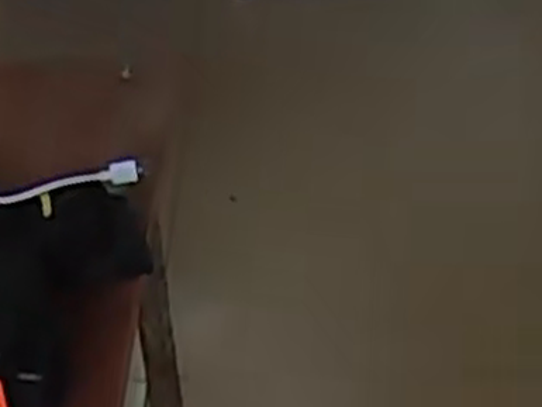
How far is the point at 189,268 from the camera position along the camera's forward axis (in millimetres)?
1195

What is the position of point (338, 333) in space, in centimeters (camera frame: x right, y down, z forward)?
(7.9, 15.3, 131.3)

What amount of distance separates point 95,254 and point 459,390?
2.543 feet

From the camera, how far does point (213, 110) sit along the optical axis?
3.521ft

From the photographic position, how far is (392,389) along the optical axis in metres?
1.339

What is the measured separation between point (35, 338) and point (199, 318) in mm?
668

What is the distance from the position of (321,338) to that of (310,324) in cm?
2.5

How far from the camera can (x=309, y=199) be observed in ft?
3.992

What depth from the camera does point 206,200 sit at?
1157 mm

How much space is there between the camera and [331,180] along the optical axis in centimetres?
121.8

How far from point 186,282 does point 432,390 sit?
0.347 metres

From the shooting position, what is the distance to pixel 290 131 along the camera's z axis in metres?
1.136

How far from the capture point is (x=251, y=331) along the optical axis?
126.0cm

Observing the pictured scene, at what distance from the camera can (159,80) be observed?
3.424 feet

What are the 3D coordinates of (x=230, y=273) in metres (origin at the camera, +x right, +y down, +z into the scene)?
(-0.045, 0.077, 1.218)

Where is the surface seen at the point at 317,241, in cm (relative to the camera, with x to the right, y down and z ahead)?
(5.2, 4.3, 125.0)
